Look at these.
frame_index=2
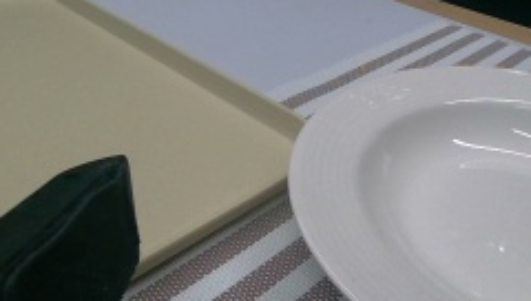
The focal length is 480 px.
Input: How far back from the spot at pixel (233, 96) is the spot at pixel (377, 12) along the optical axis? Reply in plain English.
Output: 5.9 inches, approximately.
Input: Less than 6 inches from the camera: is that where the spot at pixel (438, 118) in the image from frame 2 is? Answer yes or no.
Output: No.
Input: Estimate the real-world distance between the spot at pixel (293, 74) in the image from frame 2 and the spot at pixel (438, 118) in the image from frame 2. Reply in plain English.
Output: ~4.9 inches
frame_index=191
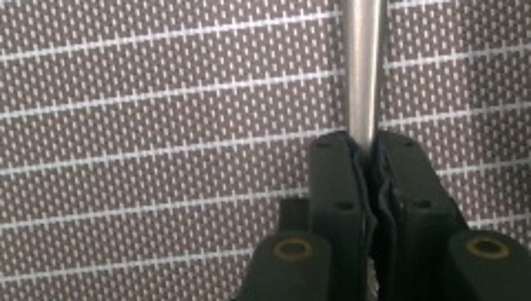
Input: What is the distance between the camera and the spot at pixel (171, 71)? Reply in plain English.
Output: That's 4.3 inches.
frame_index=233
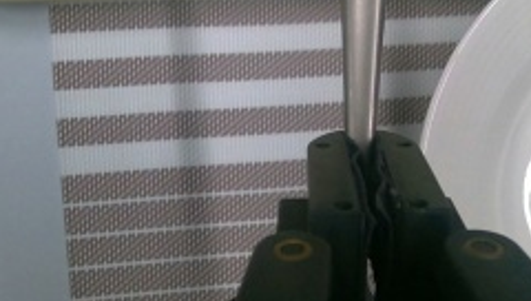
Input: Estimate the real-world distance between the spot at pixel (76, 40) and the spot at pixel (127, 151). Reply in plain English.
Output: About 1.9 inches, straight-line.
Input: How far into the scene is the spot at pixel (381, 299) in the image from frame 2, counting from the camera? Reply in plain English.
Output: I'd estimate 5.6 inches.
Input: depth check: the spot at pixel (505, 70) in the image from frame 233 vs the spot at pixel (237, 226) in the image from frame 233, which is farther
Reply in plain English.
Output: The spot at pixel (237, 226) in the image from frame 233 sits farther back.
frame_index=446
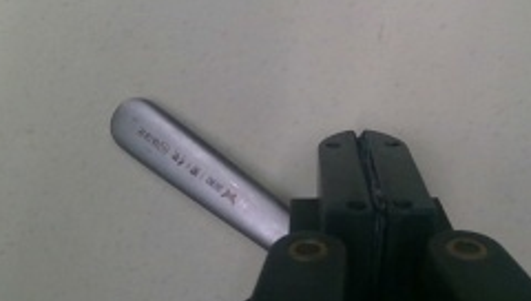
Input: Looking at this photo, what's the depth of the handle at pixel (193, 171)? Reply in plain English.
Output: 4.7 inches.
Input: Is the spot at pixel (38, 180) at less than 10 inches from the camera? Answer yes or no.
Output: Yes.
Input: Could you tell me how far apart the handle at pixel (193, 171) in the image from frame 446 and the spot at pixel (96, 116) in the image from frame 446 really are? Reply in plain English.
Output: About 1.2 inches.
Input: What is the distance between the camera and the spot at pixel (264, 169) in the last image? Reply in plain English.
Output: The depth is 4.6 inches.
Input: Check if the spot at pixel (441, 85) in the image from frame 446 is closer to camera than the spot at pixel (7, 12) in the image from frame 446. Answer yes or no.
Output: Yes.
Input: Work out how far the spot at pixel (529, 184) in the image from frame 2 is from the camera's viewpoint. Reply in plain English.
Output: Estimated at 8.8 inches.
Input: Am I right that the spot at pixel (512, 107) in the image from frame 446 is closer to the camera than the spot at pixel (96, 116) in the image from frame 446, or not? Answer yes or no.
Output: Yes.
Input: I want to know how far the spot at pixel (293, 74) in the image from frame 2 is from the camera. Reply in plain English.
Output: Approximately 13.4 inches.
